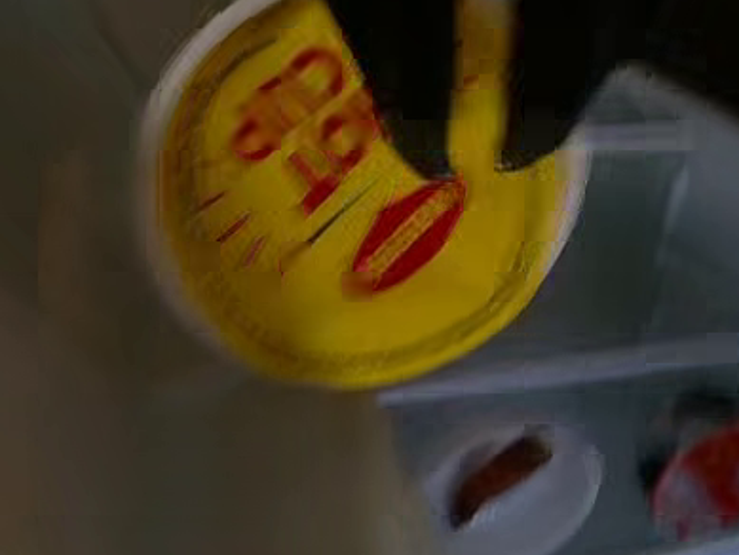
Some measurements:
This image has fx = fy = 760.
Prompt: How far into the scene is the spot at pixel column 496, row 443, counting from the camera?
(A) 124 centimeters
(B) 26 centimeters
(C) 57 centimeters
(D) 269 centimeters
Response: (C)

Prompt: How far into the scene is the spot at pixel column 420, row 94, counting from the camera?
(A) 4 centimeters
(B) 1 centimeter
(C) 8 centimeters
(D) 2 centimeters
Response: (C)

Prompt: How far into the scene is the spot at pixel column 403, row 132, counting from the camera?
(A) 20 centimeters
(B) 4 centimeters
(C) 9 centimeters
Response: (C)

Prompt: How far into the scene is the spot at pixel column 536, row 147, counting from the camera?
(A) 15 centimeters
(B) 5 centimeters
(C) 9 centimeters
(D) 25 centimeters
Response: (C)

